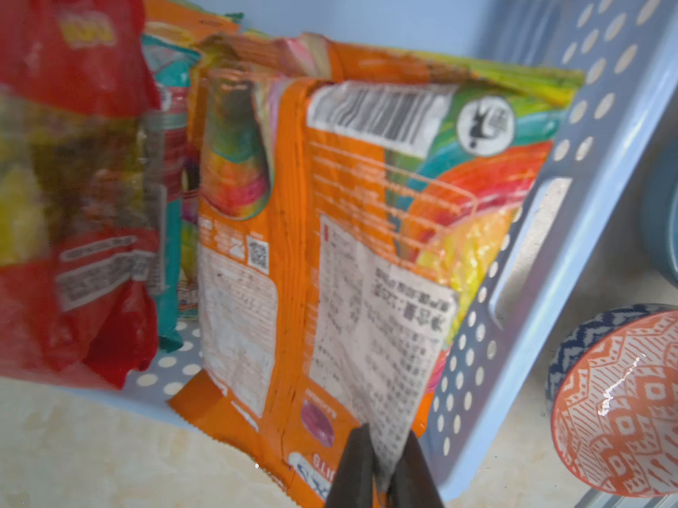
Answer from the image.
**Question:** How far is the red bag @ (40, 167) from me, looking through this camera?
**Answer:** about 102 millimeters

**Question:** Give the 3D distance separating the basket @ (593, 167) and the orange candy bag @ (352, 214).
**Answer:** about 101 millimeters

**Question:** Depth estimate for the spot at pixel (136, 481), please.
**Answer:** about 294 millimeters

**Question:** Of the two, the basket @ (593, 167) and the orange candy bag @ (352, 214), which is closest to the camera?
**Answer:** the orange candy bag

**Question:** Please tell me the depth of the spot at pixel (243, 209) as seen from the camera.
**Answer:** about 114 millimeters

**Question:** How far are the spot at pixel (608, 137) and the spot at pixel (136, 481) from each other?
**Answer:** about 419 millimeters

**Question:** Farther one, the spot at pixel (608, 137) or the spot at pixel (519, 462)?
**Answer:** the spot at pixel (519, 462)

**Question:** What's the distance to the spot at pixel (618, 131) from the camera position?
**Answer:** about 99 millimeters

